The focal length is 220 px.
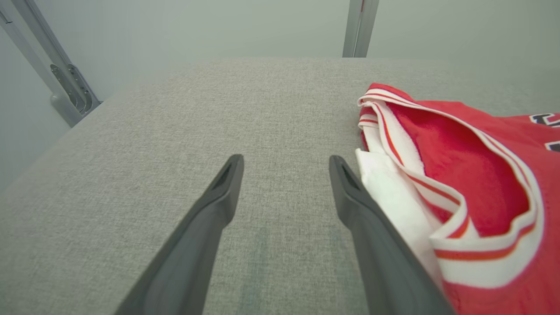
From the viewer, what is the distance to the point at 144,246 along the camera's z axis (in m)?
0.138

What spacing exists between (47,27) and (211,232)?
3.528 feet

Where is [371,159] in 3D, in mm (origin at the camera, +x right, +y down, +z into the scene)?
(63, 9, 149)

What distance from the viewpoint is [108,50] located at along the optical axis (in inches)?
28.49

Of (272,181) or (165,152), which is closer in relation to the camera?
(272,181)

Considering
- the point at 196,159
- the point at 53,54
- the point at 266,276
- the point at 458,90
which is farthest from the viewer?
the point at 53,54

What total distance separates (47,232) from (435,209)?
0.264m

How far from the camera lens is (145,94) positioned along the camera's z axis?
0.294 metres

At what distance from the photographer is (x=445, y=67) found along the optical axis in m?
0.303

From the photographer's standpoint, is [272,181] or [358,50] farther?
[358,50]

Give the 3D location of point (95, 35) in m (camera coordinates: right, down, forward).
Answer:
(-0.625, -0.375, 0.690)

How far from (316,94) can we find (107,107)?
284mm

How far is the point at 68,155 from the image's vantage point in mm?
214

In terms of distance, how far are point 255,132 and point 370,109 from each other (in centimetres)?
10.9

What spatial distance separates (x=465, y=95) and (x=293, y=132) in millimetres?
207

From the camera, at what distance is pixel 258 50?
0.674 m

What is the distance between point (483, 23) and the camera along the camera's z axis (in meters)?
0.551

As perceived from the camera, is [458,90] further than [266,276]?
Yes

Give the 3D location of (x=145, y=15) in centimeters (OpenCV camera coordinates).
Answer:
(-41.5, -39.9, 63.6)

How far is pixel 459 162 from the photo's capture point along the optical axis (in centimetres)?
13.6

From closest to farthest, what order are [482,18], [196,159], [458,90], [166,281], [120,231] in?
[166,281], [120,231], [196,159], [458,90], [482,18]

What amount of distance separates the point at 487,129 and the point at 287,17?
58.9 centimetres

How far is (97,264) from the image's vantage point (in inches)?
5.16
